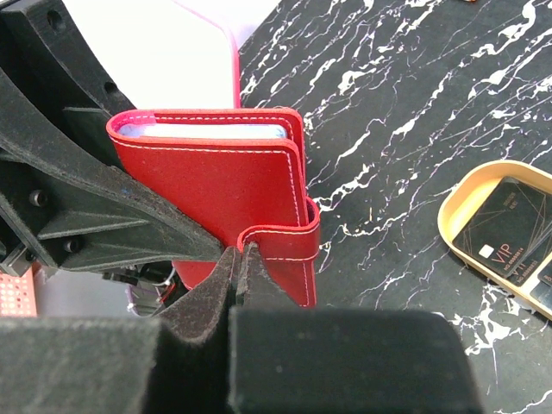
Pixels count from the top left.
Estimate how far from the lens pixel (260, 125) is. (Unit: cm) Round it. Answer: The depth is 14 centimeters.
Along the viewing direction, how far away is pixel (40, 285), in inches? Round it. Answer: 32 inches from the camera.
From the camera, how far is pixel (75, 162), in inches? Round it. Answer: Depth: 5 inches.
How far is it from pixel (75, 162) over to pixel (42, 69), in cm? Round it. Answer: roughly 4 centimeters
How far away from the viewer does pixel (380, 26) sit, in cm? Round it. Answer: I'd estimate 55 centimeters.
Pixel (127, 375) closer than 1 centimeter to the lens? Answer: No.
